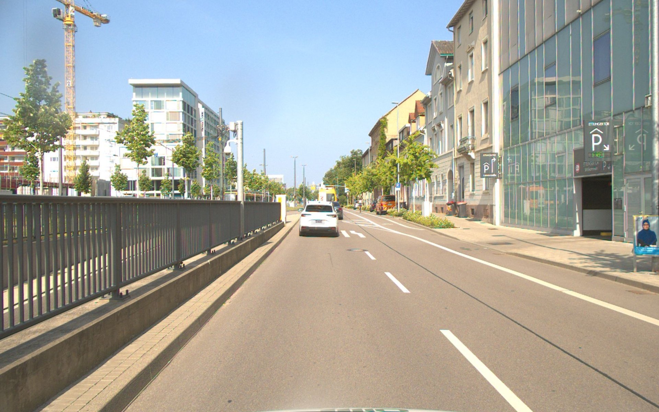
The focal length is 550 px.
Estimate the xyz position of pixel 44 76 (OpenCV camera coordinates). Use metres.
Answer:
(-9.34, -3.87, 17.82)

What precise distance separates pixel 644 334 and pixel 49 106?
59.8 feet

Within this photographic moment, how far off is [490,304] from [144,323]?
5.42m

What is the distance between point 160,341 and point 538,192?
2652cm

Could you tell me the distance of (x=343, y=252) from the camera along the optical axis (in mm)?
18330

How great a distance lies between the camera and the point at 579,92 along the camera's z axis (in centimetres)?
2414

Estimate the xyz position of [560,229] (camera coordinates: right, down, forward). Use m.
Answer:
(10.68, 1.23, 26.20)

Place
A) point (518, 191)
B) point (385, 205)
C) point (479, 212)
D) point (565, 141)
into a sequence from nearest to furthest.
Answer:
point (565, 141) → point (518, 191) → point (479, 212) → point (385, 205)

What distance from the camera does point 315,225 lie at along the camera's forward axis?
24.7 metres

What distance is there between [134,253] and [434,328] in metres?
3.76

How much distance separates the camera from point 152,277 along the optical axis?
7.47 meters

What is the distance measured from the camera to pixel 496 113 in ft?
115

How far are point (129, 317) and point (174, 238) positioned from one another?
2719 millimetres

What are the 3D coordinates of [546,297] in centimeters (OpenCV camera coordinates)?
(373, 160, 975)

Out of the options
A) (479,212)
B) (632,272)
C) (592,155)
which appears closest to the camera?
(632,272)

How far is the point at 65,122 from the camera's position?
18019mm

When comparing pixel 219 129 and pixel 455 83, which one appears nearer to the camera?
pixel 455 83

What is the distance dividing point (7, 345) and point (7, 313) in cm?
34

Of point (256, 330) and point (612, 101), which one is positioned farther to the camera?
point (612, 101)

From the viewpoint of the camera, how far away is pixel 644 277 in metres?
11.9

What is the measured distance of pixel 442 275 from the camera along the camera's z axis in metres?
12.7

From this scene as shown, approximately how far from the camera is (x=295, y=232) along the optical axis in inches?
1137

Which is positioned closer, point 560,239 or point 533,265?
point 533,265
